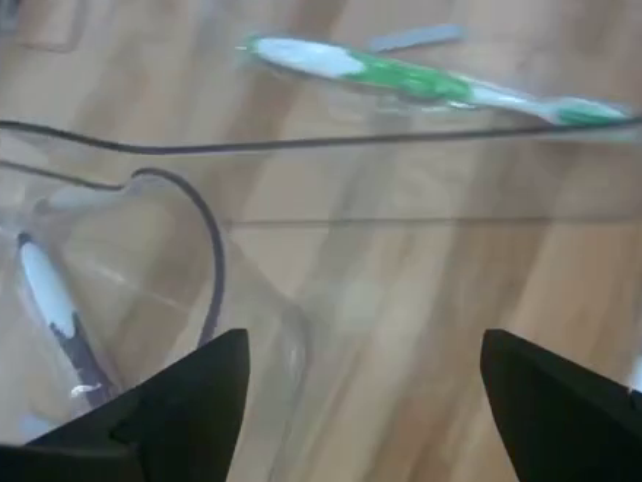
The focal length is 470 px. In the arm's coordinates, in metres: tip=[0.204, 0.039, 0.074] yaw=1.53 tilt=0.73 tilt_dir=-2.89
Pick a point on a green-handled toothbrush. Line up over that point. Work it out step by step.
Green-handled toothbrush: pixel (326, 60)
Going straight down, the gripper lands at: (412, 385)
Error right in the image ≈ -0.030 m
Error up in the image ≈ 0.153 m
Image right, in the arm's axes = (cos(yaw), sin(yaw)) = (cos(1.53), sin(1.53)) = (0.041, 0.999)
Image up, in the arm's axes = (-sin(yaw), cos(yaw)) = (-0.999, 0.041)
Move = error right × image right + error up × image up = -0.030 × (0.041, 0.999) + 0.153 × (-0.999, 0.041) = (-0.154, -0.024) m
Target = tip + move = (0.204, 0.039) + (-0.154, -0.024) = (0.050, 0.015) m
Distance to move = √((-0.154)² + (-0.024)²) = 0.156 m
Lined up before moving (within 0.02 m)? 0.156 ≥ 0.02, so no
